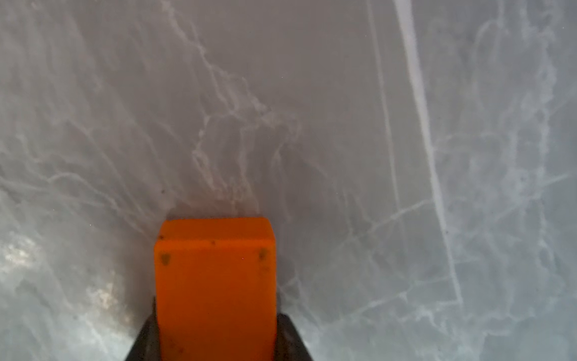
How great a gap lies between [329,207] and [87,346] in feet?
0.261

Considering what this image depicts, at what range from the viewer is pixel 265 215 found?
96 mm

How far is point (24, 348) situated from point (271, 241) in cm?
7.9

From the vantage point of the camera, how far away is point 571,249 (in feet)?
0.396

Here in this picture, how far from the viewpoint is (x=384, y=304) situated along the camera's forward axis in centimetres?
11.2

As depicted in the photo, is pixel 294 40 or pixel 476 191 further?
pixel 476 191

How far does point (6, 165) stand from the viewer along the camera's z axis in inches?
3.01

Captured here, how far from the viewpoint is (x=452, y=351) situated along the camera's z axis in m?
0.122

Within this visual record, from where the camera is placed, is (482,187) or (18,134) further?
(482,187)

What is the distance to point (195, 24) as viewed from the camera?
3.10 inches

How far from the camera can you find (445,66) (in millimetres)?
97

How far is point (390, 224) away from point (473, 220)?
0.024 metres

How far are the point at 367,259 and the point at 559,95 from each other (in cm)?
6.6

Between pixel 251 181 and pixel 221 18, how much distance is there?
4.1cm

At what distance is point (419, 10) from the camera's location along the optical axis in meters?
0.091

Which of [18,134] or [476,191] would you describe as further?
[476,191]

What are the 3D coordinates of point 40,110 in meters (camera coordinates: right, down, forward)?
(-0.063, -0.016, 0.075)

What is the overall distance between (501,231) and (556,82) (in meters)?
0.041

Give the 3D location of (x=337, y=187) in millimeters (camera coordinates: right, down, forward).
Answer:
(12, 1, 99)

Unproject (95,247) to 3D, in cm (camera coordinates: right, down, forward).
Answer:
(-5.3, 1.8, 8.7)

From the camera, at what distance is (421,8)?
0.299ft
